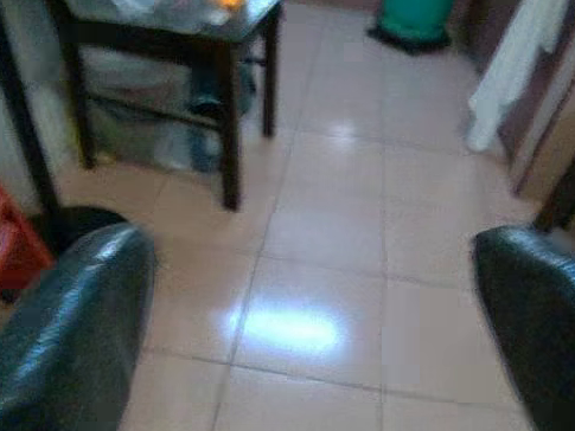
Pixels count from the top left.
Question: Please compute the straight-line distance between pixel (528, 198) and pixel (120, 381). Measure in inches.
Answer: 53.9

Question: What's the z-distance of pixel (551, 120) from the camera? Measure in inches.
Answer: 44.8

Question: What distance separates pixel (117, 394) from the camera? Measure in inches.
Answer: 3.1

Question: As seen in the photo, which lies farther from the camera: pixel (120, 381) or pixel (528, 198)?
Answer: pixel (528, 198)

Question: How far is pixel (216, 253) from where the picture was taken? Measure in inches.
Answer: 40.6

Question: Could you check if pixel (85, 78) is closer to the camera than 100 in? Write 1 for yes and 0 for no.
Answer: 1

